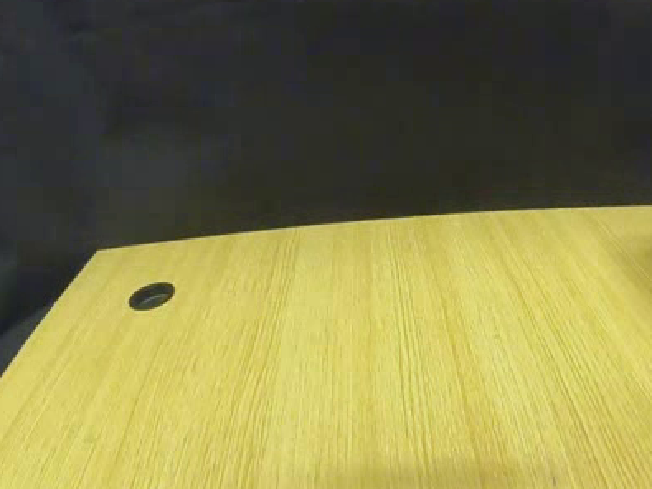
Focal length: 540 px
In the depth comparison of the point at (x=32, y=60) and the bare worktop at pixel (x=380, y=372), the closer one is the bare worktop at pixel (x=380, y=372).
Between the point at (x=53, y=119) and the point at (x=581, y=2), the greater distance from the camera belongs to the point at (x=53, y=119).
In terms of distance to the camera, between the point at (x=329, y=66) and the point at (x=377, y=207) the larger belongs to the point at (x=377, y=207).
Looking through the camera, the point at (x=505, y=174) is about 46 centimeters away.
The camera depth at the point at (x=274, y=124) is 45 centimeters.
